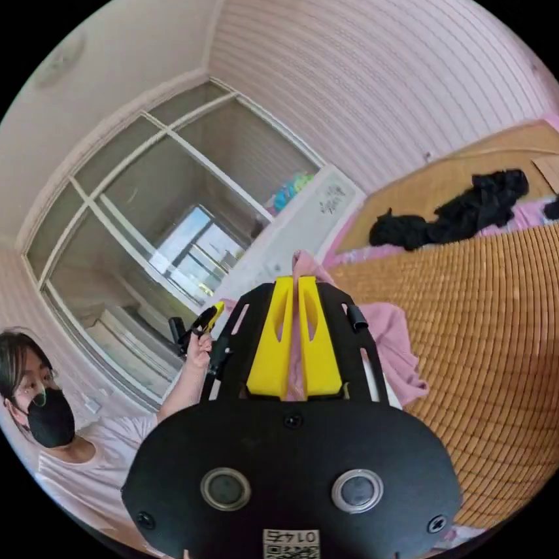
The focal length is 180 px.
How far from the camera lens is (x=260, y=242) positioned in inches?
54.18

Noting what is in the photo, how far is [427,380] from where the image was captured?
35.1 centimetres

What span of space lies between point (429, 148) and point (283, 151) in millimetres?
1458

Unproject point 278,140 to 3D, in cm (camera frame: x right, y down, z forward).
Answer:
(-3.4, -149.4, 166.3)

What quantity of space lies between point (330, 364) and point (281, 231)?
1.425m

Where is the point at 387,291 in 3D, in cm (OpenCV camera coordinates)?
(46.5, 5.5, 70.9)

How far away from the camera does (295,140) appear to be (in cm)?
160.7

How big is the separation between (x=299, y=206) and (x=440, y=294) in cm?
127.2

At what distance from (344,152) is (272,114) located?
0.877 m

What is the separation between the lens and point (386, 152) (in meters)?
1.204

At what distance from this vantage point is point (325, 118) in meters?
1.264

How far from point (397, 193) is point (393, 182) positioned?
29.5 centimetres

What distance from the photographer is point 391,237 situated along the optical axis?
0.890 m

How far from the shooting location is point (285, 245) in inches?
56.27

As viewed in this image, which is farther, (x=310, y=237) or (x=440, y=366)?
(x=310, y=237)

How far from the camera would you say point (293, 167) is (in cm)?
184.6

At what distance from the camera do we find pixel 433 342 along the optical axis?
1.323 feet

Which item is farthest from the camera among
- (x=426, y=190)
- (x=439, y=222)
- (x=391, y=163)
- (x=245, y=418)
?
(x=391, y=163)

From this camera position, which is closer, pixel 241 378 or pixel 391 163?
pixel 241 378

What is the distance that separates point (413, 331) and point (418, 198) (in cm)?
93.0

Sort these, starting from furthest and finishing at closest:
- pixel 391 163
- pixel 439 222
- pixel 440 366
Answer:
pixel 391 163 → pixel 439 222 → pixel 440 366

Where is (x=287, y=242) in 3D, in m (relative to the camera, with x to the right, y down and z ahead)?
(0.060, -0.295, 1.436)
